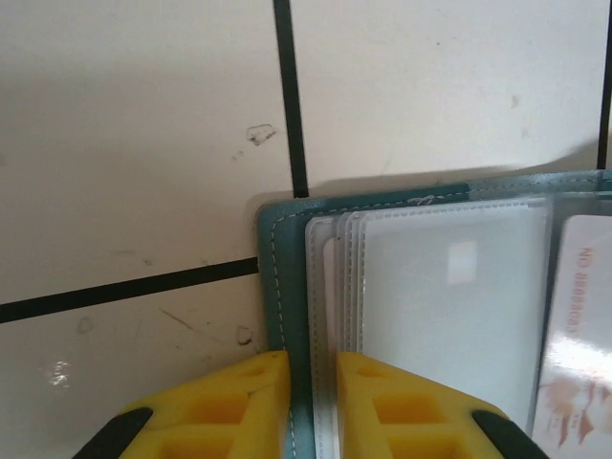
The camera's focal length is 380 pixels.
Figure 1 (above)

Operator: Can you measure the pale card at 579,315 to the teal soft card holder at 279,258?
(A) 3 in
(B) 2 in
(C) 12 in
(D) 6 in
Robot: A
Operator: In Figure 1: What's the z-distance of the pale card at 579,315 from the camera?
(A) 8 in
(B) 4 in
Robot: B
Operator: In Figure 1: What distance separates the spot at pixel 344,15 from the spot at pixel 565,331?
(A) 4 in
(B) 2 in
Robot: A
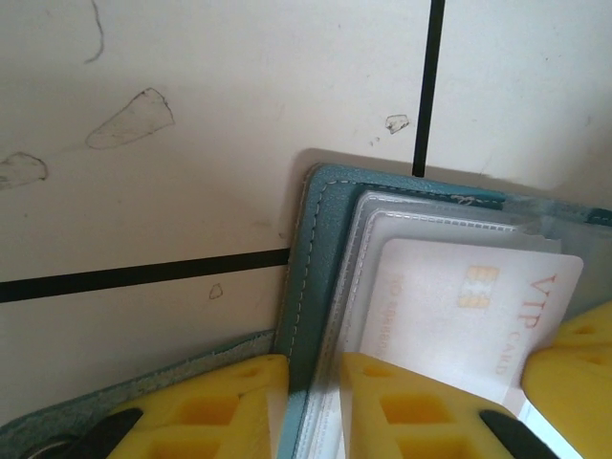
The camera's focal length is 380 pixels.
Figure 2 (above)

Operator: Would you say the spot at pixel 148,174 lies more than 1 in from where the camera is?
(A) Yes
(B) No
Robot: A
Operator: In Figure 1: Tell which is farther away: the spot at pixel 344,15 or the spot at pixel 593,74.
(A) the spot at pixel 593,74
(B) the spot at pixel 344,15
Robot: A
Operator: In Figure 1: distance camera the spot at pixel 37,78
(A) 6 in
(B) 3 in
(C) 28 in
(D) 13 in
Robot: B
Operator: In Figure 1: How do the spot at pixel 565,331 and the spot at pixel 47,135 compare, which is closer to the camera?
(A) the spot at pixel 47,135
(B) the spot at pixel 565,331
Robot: A
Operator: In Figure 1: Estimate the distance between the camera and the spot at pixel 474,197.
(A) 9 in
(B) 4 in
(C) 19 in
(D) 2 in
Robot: B
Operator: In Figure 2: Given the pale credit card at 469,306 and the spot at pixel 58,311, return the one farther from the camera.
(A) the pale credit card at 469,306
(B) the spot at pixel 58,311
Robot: A
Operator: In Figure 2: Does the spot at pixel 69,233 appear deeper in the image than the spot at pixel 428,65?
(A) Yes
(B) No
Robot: B
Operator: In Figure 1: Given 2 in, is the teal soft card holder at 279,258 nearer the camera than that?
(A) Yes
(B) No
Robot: B
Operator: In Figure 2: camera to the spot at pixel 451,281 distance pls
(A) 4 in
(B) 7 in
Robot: A
